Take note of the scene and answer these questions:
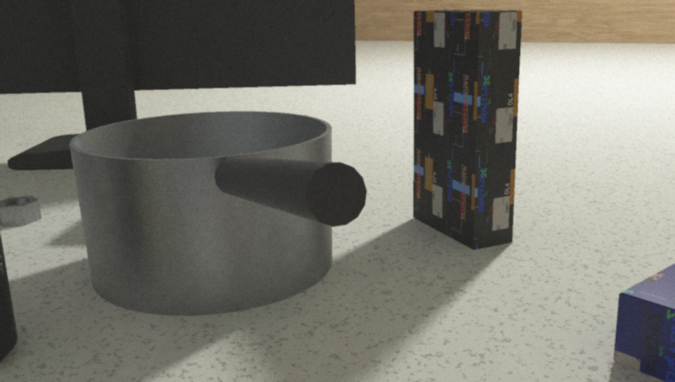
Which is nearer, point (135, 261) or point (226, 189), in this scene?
point (226, 189)

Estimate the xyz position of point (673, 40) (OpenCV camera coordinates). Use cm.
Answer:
(110.4, -49.6, 229.8)

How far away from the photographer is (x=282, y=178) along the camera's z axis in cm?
26.2

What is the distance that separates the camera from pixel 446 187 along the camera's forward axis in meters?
0.526

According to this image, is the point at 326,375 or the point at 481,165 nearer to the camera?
the point at 326,375

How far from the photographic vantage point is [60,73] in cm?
83.8

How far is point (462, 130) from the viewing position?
0.496 metres

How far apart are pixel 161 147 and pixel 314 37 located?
13.48 inches

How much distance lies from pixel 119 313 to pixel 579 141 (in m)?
0.629

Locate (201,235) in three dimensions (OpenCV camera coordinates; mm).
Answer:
(-77, 26, 399)

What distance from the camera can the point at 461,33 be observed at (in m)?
0.482

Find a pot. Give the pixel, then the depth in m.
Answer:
(191, 218), 0.395 m

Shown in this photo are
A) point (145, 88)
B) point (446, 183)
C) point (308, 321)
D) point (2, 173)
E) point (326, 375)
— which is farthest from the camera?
point (145, 88)

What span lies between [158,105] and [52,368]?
3.098 feet

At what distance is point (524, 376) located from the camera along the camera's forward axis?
33.8cm

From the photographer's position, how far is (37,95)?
143.2 centimetres

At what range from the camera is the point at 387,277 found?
46.1 centimetres

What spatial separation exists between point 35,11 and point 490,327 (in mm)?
678

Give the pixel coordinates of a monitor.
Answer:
[165,52]
